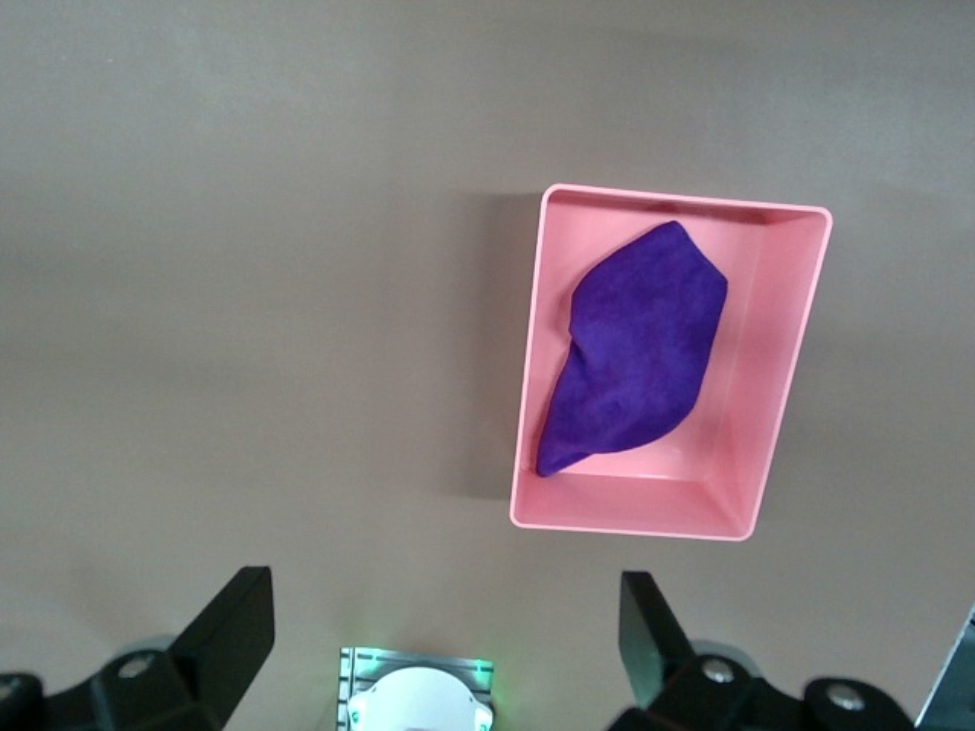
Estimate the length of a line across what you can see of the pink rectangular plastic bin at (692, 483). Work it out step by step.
Real size ≈ 25.0 cm
Opposite edges: (527, 353), (790, 379)
Size in pixels = √((790 - 527)² + (379 - 353)²) = 264 px
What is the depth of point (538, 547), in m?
0.69
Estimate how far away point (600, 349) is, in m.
0.59
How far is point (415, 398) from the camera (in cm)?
63.6
